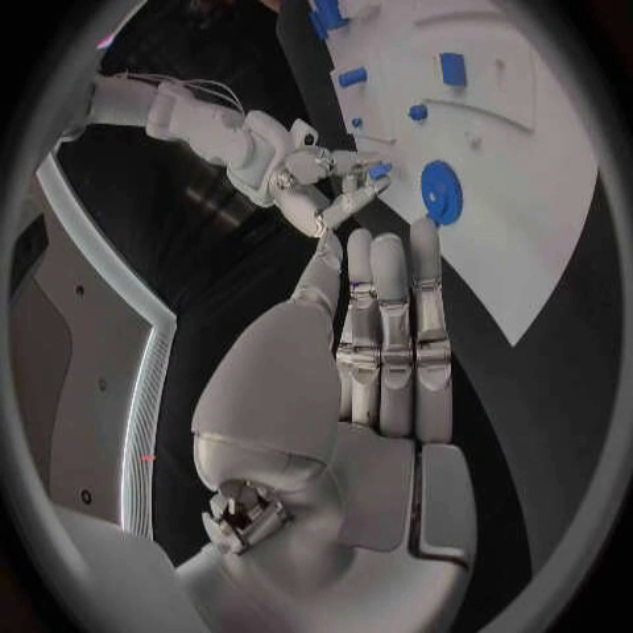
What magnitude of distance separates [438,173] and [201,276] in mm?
1631

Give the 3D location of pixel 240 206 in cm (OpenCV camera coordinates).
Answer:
(-50.4, -57.9, 100.8)

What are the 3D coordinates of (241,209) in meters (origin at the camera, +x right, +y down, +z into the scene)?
(-0.501, -0.572, 1.025)

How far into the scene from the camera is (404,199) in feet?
0.851

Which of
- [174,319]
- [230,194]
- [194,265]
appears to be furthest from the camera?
[174,319]

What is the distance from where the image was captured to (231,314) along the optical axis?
45.29 inches

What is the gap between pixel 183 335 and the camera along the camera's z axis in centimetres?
137.7

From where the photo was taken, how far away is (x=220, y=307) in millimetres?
1248

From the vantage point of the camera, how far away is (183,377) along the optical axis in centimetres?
111.0

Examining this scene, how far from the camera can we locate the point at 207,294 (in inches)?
56.78

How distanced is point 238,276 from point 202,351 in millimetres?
542

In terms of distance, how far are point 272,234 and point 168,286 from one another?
3.473 feet

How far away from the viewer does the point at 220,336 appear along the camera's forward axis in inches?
43.24

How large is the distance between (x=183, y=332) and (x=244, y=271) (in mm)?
804

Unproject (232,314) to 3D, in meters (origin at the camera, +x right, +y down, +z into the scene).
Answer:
(-0.589, -0.020, 1.143)

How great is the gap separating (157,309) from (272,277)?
133.5 cm

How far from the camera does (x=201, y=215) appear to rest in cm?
95.2

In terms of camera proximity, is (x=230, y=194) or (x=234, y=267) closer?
(x=230, y=194)

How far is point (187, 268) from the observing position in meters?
1.207

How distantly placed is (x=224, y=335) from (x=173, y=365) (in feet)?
2.440

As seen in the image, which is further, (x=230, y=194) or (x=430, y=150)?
(x=230, y=194)

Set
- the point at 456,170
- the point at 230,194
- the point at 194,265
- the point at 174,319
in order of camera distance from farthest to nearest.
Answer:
the point at 174,319 → the point at 194,265 → the point at 230,194 → the point at 456,170
